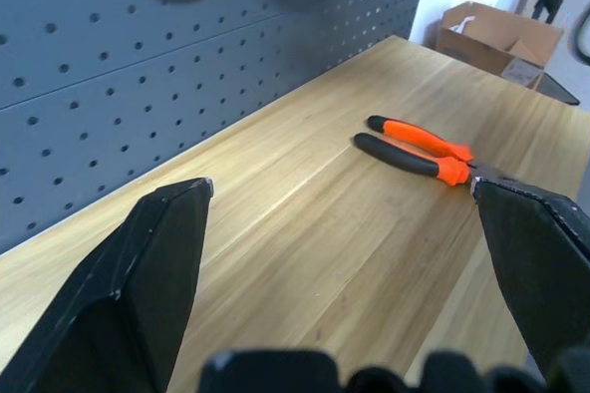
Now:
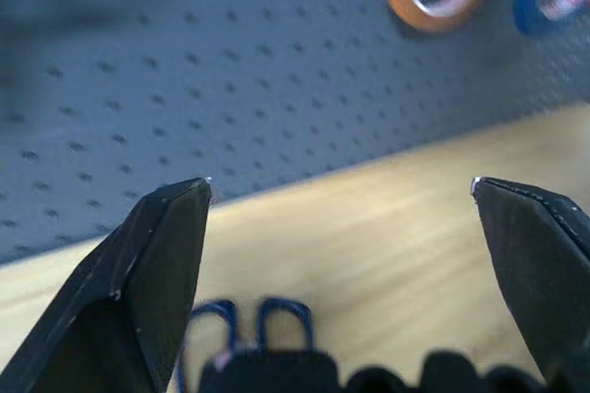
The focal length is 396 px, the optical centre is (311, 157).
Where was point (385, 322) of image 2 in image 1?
[226, 335]
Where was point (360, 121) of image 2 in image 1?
[154, 107]
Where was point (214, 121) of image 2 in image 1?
out of view
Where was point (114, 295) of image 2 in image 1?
on the gripper
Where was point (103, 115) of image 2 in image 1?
out of view
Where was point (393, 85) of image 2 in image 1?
[180, 57]
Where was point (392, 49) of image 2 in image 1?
[160, 15]
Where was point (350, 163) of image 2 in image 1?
[162, 157]
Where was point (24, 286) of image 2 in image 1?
out of view
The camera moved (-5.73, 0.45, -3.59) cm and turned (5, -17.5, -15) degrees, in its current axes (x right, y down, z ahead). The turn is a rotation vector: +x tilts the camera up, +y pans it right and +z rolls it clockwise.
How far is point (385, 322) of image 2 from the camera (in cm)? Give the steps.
In image 1: (226, 335)
Lens distortion: small
Corrected for the turn = (226, 335) rotated by (-5, 17.5, 15) degrees = (298, 358)
Disparity in x = 298 - 385 = -87 px
Pixels from centre = 298 - 311 = -13 px
Depth = (focal length * move right - pixels from centre * move ahead) / disparity = (396 * (-5.73) - (-13) * (-3.59)) / (-87) = (-2269.08 - 46.67) / (-87) = -2315.75 / (-87) = 26.6 cm
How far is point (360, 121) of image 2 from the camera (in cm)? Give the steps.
In image 1: (154, 107)
Lens distortion: small
Corrected for the turn = (154, 107) rotated by (-5, 17.5, 15) degrees = (294, 123)
Disparity in x = 294 - 360 = -66 px
Pixels from centre = 294 - 311 = -17 px
Depth = (focal length * move right - pixels from centre * move ahead) / disparity = (396 * (-5.73) - (-17) * (-3.59)) / (-66) = (-2269.08 - 61.03) / (-66) = -2330.11 / (-66) = 35.3 cm
